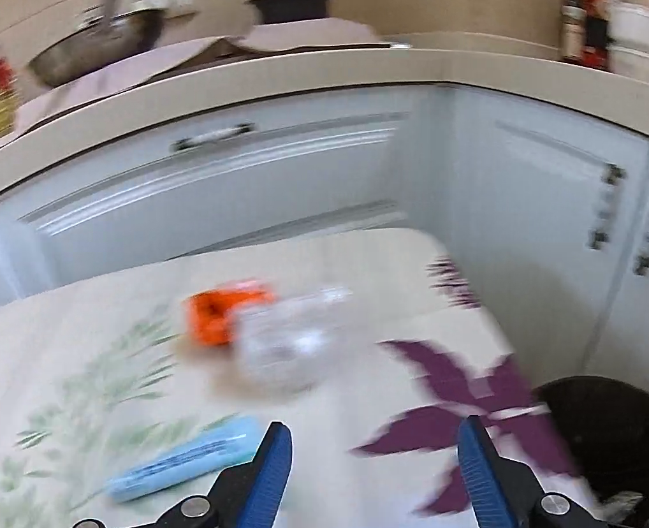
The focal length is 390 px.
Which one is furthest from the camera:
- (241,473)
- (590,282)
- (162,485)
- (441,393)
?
(590,282)

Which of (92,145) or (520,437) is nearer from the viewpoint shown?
(520,437)

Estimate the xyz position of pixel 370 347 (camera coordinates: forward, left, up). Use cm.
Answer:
(23.8, -2.9, -5.1)

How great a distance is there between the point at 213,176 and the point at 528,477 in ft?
1.91

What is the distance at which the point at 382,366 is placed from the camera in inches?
8.77

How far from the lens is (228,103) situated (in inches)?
20.45

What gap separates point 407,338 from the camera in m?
0.24

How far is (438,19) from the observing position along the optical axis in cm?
74.3

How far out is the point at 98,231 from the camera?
1.765 ft

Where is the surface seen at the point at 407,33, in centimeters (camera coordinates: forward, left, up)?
(87.0, -18.8, 60.6)

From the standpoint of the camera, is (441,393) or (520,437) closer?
(520,437)

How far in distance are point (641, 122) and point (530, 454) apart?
0.38 meters

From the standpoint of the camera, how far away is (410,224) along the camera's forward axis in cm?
76.2

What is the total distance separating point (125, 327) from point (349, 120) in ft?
1.56

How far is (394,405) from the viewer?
19.6 centimetres

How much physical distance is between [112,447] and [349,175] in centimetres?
56.6

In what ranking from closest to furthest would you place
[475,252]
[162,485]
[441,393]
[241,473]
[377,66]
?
[241,473]
[162,485]
[441,393]
[377,66]
[475,252]

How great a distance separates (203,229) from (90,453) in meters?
0.46

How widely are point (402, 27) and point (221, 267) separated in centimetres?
86.8

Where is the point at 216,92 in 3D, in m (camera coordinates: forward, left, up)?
(0.505, 0.157, 0.246)

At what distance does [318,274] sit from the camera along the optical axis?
0.32 meters

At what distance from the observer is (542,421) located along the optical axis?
17.1cm

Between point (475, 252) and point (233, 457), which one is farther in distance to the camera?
point (475, 252)
